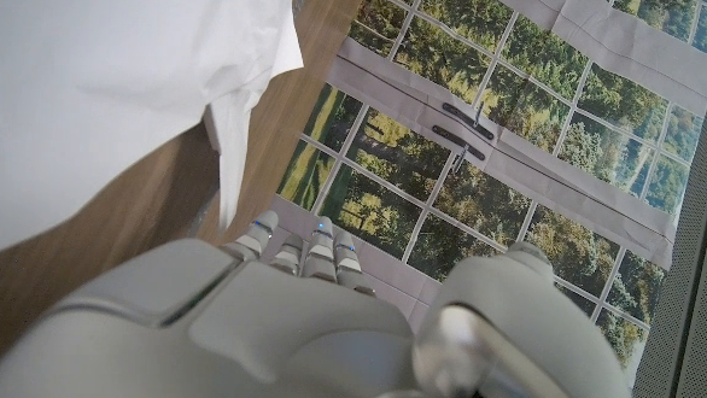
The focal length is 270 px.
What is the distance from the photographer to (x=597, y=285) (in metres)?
0.521

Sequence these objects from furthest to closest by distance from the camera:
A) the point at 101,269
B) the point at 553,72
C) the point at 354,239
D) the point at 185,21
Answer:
the point at 553,72, the point at 354,239, the point at 101,269, the point at 185,21

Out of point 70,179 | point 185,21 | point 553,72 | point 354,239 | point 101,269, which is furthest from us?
point 553,72

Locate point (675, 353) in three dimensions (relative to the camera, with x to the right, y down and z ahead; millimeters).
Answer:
(1256, 559, 966)

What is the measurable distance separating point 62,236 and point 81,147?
3.03 inches

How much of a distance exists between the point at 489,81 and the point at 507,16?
146 millimetres

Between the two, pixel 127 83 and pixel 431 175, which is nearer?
pixel 127 83

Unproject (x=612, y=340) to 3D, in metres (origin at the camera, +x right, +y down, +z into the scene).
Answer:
(0.529, 0.268, 0.512)

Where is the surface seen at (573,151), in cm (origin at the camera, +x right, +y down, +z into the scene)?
(46.9, -9.3, 55.7)

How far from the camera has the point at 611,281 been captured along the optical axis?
52.1 centimetres

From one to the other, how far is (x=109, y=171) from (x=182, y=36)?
0.051m

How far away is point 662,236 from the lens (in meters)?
0.525

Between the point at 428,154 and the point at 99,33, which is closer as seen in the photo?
the point at 99,33

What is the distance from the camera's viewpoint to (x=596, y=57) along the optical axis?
59.5 cm

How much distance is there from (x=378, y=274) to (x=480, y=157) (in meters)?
0.306

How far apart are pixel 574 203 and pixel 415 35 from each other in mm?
465

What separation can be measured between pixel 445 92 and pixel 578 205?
0.353 m

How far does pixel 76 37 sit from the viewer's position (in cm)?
7.4

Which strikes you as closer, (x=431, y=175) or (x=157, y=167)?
(x=157, y=167)

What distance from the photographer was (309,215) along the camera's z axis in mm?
519

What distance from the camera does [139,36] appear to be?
0.088m

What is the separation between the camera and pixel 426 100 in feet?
1.819

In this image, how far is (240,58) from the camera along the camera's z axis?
5.71 inches
